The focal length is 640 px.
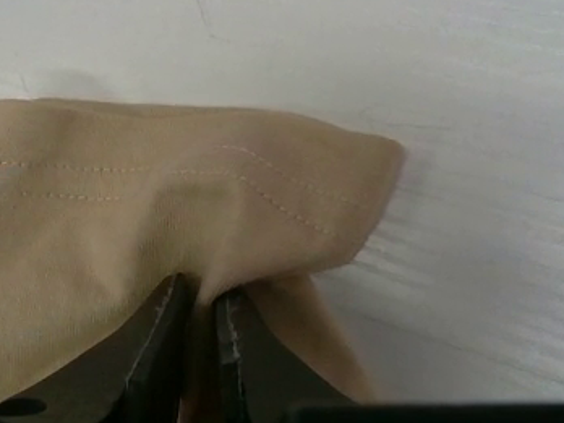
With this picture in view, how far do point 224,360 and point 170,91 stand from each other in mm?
83

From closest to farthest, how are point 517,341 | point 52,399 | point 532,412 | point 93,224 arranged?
point 532,412 → point 52,399 → point 517,341 → point 93,224

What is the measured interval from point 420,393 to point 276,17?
92 mm

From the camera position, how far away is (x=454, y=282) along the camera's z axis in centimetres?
13.8

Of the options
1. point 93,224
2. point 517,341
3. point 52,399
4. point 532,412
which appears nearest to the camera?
point 532,412

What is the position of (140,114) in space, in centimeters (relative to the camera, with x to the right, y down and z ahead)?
(-3.6, -2.4, 15.8)

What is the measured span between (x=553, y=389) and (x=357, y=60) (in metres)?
0.081

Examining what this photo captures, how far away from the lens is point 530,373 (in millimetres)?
134

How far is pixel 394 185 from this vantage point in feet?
0.467

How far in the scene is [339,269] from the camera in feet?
0.475

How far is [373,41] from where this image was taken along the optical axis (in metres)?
0.146

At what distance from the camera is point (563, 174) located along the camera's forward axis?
0.134 meters

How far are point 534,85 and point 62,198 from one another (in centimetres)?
11.3

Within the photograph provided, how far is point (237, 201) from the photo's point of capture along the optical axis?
0.142 metres

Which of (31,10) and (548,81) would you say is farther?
(31,10)

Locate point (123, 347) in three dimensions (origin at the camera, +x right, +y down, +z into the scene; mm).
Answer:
(-25, 22, 100)

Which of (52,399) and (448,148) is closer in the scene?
(52,399)

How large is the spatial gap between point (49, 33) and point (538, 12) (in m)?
0.121

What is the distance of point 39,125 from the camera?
15.8cm

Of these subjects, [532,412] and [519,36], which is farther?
[519,36]

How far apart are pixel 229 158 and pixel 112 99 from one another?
4.0 centimetres

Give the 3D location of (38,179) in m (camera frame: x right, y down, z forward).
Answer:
(-0.063, -0.008, 0.159)

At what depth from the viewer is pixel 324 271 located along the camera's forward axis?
0.146 m
